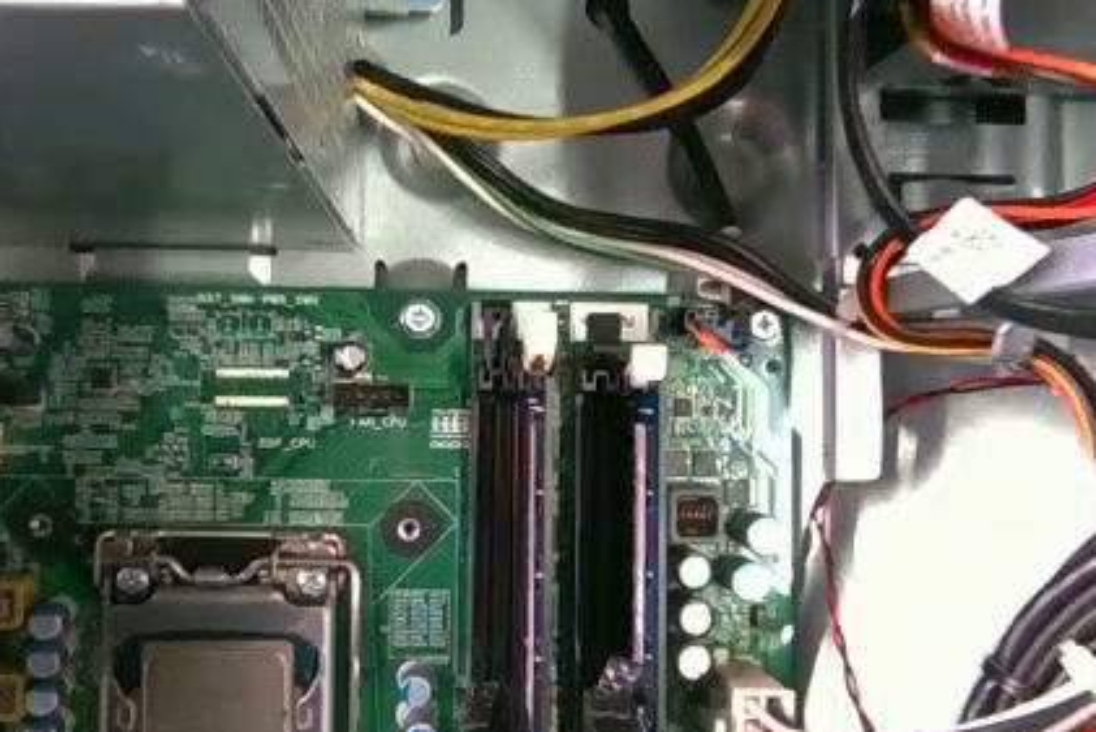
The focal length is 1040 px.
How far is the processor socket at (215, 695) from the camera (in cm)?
20.6
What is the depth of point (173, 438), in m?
0.21
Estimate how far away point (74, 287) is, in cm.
21.3
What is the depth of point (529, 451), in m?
0.21
